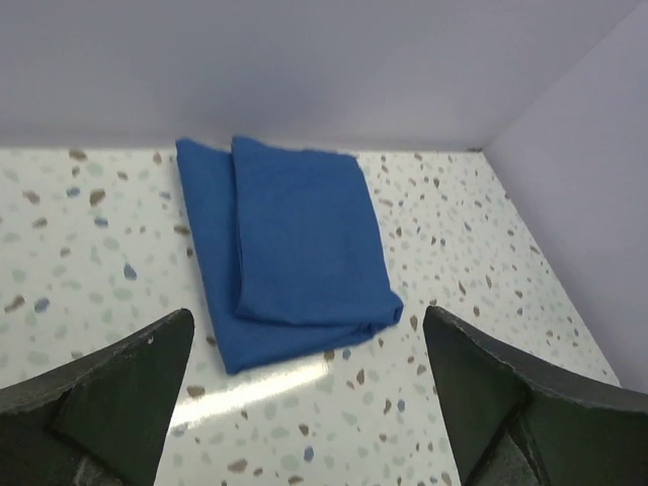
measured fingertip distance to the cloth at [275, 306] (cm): 31.9
